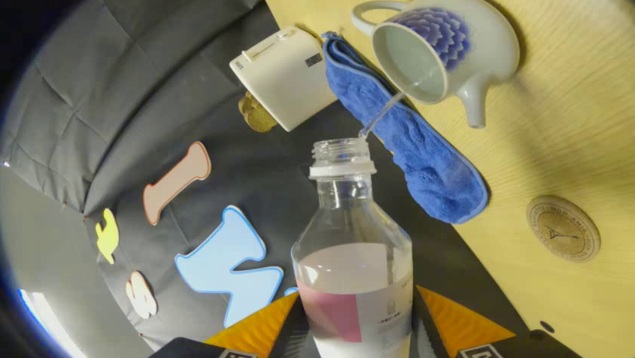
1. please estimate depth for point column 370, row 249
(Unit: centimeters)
Point column 370, row 249 sits about 9.0 centimeters away.
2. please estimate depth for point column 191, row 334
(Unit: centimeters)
Point column 191, row 334 sits about 52.7 centimeters away.
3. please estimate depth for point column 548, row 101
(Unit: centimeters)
Point column 548, row 101 sits about 9.7 centimeters away.
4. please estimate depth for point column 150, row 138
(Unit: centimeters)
Point column 150, row 138 sits about 48.3 centimeters away.
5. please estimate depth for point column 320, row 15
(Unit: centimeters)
Point column 320, row 15 sits about 29.6 centimeters away.
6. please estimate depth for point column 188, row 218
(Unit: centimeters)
Point column 188, row 218 sits about 51.5 centimeters away.
